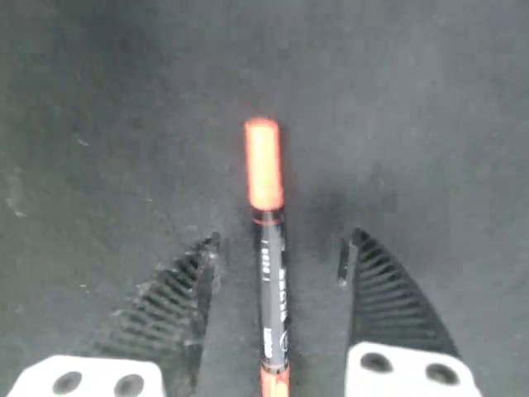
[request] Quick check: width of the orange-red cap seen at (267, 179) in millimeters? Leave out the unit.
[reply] 11
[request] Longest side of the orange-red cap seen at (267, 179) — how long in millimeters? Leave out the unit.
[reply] 30
